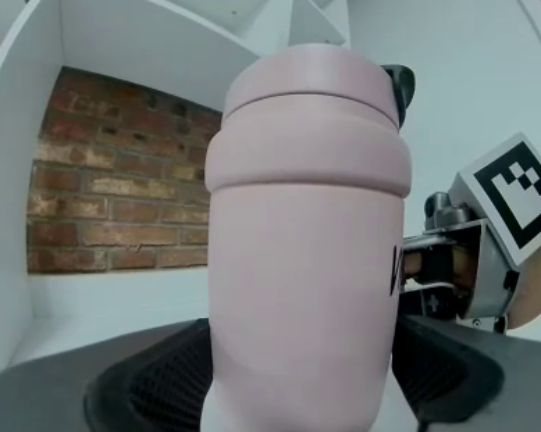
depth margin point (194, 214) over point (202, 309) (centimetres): 7.7
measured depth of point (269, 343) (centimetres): 5.6
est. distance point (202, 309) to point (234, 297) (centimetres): 50.3
